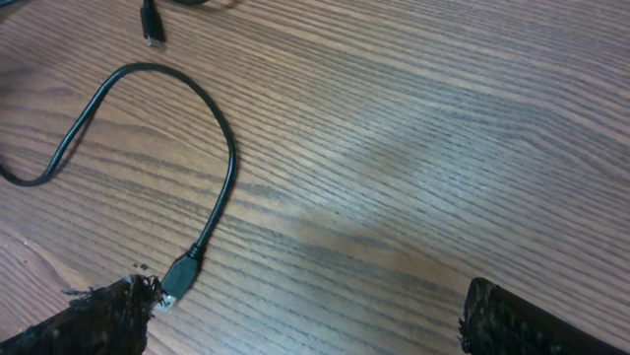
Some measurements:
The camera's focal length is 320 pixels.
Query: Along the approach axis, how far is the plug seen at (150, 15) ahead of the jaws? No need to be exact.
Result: 18cm along the approach axis.
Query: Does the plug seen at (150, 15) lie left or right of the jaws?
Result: Looks like left.
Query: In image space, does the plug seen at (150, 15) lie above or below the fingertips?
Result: The plug seen at (150, 15) appears above the fingertips in the photo.
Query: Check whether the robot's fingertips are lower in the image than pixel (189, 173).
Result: Yes.
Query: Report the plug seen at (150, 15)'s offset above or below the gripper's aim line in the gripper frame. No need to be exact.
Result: I'd say 8cm up.
